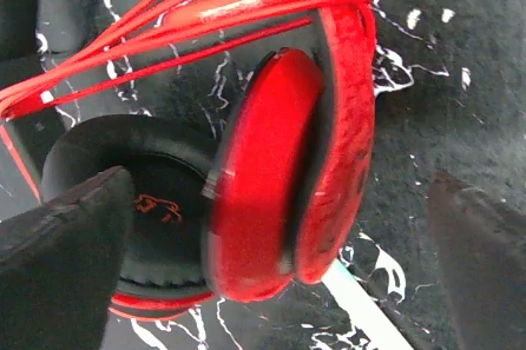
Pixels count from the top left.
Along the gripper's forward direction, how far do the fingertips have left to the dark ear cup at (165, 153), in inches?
1.3in
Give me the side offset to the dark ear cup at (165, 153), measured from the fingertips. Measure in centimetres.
4.4cm to the left
